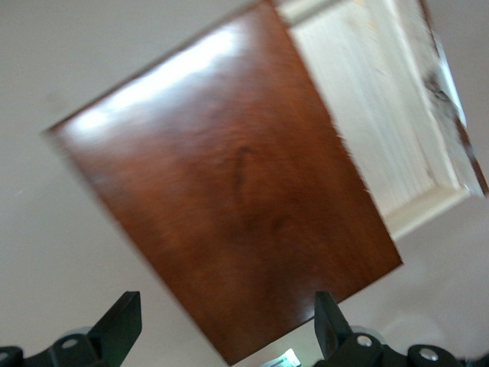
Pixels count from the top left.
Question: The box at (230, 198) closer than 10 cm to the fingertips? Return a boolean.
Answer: False

